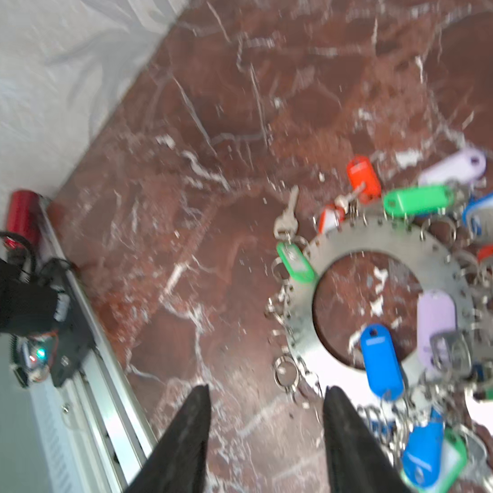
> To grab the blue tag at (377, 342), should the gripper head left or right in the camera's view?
Right
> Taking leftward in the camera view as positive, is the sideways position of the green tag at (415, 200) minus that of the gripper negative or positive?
Negative
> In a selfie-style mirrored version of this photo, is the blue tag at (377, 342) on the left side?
Yes
